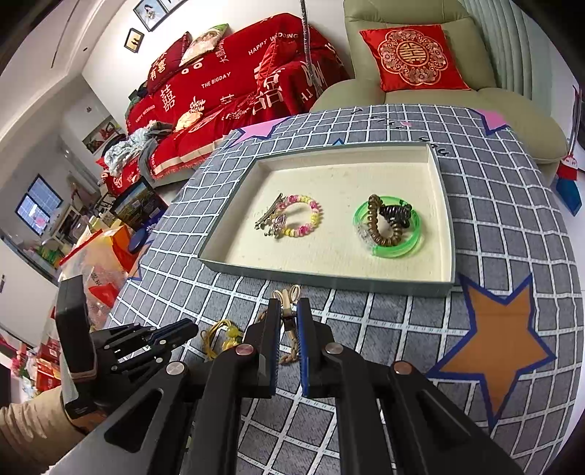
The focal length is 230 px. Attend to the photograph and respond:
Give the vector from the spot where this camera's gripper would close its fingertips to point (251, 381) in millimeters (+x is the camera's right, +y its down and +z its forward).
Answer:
(-13, 10, -61)

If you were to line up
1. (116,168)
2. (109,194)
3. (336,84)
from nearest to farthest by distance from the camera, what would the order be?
(336,84) < (116,168) < (109,194)

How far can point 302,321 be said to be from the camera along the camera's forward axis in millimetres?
101

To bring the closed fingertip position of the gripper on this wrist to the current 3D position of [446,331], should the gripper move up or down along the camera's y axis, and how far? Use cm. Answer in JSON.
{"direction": "down", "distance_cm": 3.7}

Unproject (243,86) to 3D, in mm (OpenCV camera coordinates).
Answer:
(-310, -1186, 1293)

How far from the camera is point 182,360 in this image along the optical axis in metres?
0.241

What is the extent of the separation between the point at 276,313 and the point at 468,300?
0.185m

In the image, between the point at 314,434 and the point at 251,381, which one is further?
the point at 314,434

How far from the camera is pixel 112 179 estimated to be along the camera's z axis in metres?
2.049

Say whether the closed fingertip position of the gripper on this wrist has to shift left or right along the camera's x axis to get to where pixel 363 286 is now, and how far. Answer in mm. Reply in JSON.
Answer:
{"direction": "right", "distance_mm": 69}

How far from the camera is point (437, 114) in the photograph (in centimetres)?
32.4

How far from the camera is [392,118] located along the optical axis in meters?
0.358

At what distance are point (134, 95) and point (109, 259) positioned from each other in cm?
261.0

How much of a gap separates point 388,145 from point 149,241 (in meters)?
0.492

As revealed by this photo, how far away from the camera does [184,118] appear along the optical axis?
4.900 feet

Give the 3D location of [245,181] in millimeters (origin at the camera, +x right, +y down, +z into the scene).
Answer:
(-68, -112, 357)

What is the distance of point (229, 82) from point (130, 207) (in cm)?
129.1

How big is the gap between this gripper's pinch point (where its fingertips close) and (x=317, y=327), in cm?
3.3

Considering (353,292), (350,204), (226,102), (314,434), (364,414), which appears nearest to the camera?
(364,414)

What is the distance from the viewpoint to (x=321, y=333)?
9.5cm

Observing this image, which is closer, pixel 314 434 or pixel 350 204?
pixel 314 434

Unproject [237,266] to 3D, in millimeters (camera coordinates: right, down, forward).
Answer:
(-54, 18, 244)

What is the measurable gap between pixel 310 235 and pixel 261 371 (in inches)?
8.32

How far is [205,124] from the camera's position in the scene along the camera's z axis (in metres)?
1.165

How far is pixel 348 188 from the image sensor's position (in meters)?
0.291

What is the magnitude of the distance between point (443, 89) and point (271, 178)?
865 millimetres

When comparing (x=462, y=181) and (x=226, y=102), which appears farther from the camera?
(x=226, y=102)
